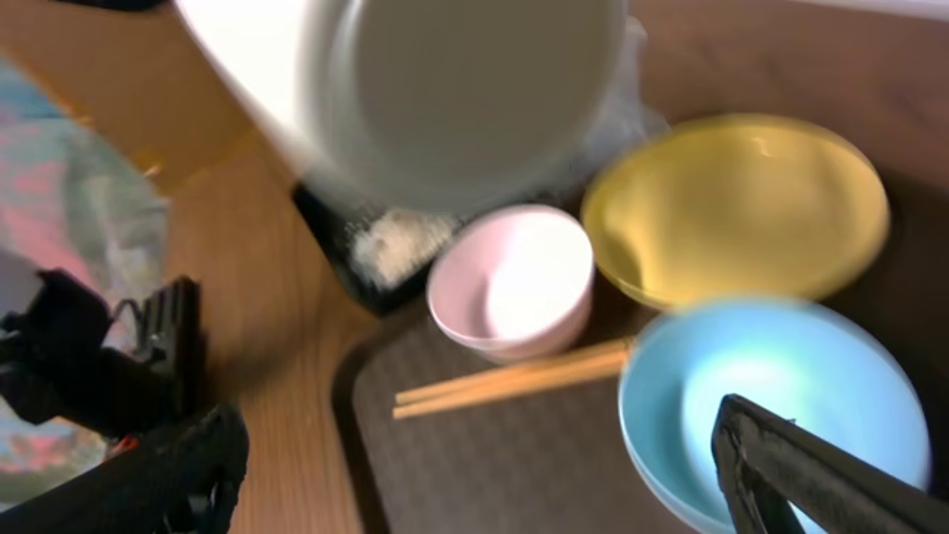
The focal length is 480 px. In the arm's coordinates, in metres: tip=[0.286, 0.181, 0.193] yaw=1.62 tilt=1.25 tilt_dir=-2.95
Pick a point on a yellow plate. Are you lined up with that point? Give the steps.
Yellow plate: at (733, 212)
Spot straight below the gripper: below the image
Gap right in the image ≈ 0.126 m
Gap up in the image ≈ 0.232 m
Image right, in the arm's axes = (cos(yaw), sin(yaw)) = (cos(1.62), sin(1.62)) = (-0.049, 0.999)
Image up, in the arm's axes = (-sin(yaw), cos(yaw)) = (-0.999, -0.049)
Move = gap right × image right + gap up × image up = 0.126 × (-0.049, 0.999) + 0.232 × (-0.999, -0.049) = (-0.238, 0.115) m
Goal = tip + move = (0.286, 0.181) + (-0.238, 0.115) = (0.048, 0.296) m
Distance to move = √((-0.238)² + 0.115²) = 0.264 m
Lined up (within 0.02 m)? 0.264 ≥ 0.02, so no
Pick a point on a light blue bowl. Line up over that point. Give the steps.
Light blue bowl: at (776, 350)
Spot straight below the gripper: below the image
Gap right in the image ≈ 0.100 m
Gap up in the image ≈ 0.099 m
Image right, in the arm's axes = (cos(yaw), sin(yaw)) = (cos(1.62), sin(1.62)) = (-0.049, 0.999)
Image up, in the arm's axes = (-sin(yaw), cos(yaw)) = (-0.999, -0.049)
Move = gap right × image right + gap up × image up = 0.100 × (-0.049, 0.999) + 0.099 × (-0.999, -0.049) = (-0.104, 0.095) m
Goal = tip + move = (0.286, 0.181) + (-0.104, 0.095) = (0.182, 0.276) m
Distance to move = √((-0.104)² + 0.095²) = 0.141 m
Already lined up (within 0.02 m)? 0.141 ≥ 0.02, so no
